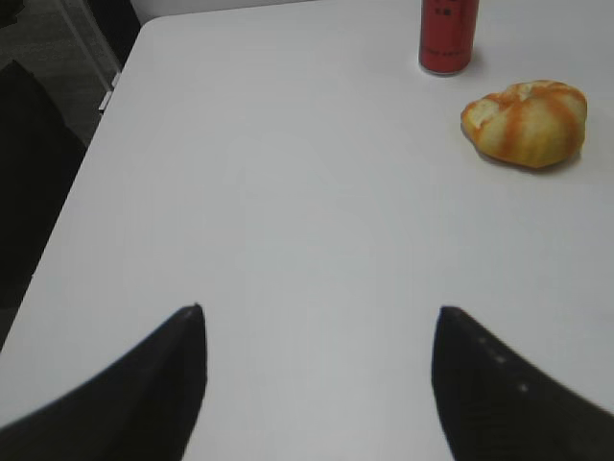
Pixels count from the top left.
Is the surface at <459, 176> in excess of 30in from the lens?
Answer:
Nope
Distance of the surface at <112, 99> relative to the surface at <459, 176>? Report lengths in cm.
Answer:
39.1cm
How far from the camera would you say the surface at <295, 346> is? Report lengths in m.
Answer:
0.347m
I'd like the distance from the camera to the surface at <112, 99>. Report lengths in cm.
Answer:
54.3cm
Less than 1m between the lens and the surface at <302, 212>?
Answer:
Yep
